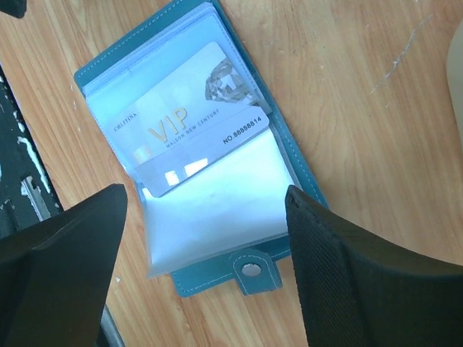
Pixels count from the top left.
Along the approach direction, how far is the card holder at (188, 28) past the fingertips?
around 91mm

